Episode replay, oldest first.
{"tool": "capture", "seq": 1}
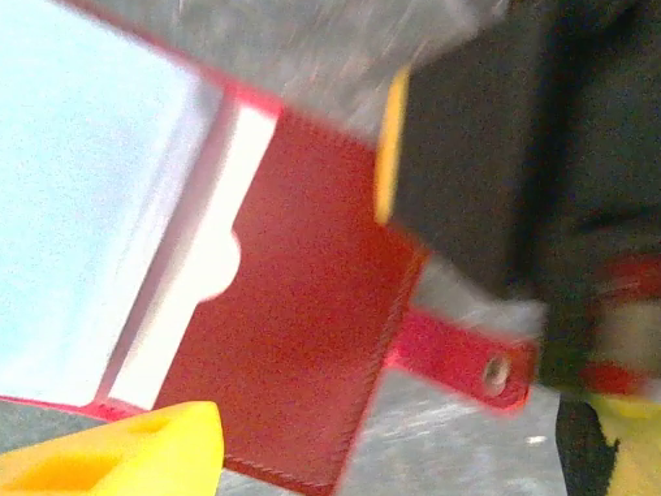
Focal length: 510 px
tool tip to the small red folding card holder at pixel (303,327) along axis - 6.0 centimeters
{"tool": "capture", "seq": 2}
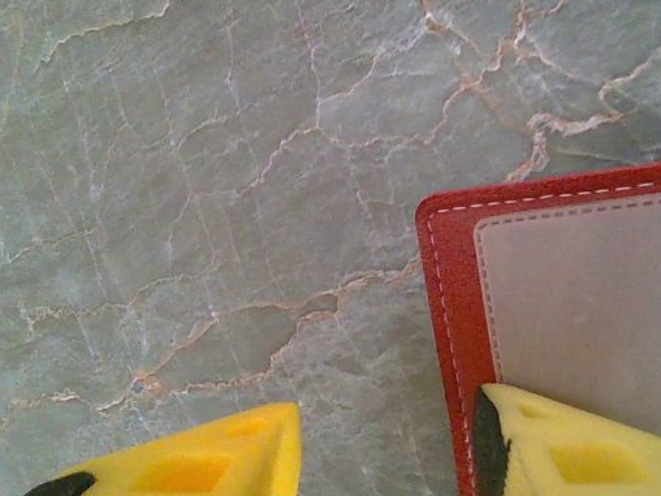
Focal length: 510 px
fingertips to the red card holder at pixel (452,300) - Right by 1.2 centimeters, then up by 1.7 centimeters, then forward by 1.2 centimeters
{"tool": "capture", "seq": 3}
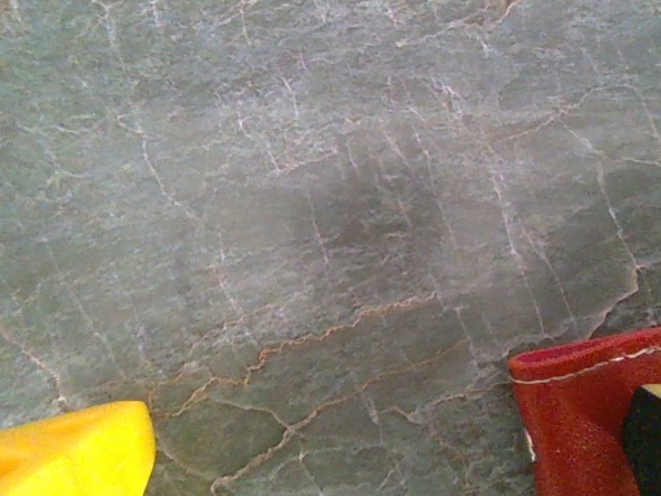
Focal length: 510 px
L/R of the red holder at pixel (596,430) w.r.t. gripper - Right
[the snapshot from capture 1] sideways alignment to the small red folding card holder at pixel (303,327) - Left by 2.6 centimeters
